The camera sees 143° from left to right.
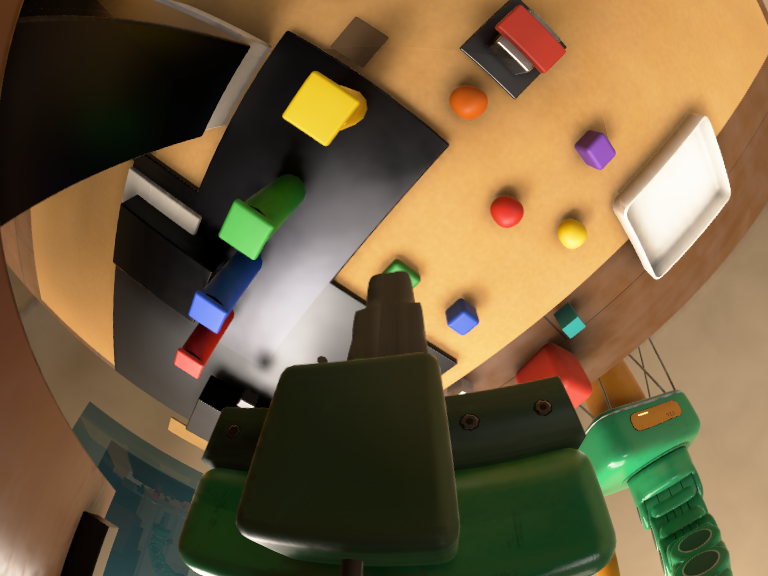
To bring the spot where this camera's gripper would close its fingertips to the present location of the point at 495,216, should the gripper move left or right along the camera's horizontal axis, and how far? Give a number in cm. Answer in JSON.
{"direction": "right", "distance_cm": 8.1}

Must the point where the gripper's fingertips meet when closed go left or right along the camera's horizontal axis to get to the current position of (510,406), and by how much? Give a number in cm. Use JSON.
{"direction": "right", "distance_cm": 2.5}

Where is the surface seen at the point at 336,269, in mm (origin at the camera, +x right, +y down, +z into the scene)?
(-42, -16, 266)

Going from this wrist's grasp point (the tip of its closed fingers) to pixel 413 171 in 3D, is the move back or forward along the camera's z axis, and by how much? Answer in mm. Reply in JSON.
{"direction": "forward", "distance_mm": 58}

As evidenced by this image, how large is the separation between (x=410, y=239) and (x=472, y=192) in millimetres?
65

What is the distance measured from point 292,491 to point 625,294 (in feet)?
1.284

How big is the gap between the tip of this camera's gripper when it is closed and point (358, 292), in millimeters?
133

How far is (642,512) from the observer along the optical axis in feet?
1.163

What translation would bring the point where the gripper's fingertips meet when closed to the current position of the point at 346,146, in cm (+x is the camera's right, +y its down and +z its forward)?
(-3.2, -10.7, 4.9)

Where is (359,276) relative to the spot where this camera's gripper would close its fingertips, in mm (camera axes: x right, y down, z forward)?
(-27, -14, 120)

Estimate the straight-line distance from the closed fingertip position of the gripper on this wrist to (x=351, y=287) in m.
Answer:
0.132

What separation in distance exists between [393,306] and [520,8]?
19.8cm

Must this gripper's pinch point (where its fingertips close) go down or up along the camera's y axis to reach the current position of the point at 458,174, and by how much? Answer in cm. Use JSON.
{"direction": "up", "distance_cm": 9.2}

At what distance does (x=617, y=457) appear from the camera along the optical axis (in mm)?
409

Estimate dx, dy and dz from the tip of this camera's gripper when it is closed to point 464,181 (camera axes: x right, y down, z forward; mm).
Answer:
(58, -87, 67)

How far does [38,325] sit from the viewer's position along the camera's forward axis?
2.835 feet

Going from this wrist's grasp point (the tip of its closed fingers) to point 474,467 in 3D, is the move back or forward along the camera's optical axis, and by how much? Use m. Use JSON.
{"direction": "back", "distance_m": 0.103}

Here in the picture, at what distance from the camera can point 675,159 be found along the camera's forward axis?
7.14 inches

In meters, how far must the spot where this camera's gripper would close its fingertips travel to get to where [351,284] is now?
0.130

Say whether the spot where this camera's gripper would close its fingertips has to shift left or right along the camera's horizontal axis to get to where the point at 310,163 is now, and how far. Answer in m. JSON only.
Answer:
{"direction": "left", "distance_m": 0.060}
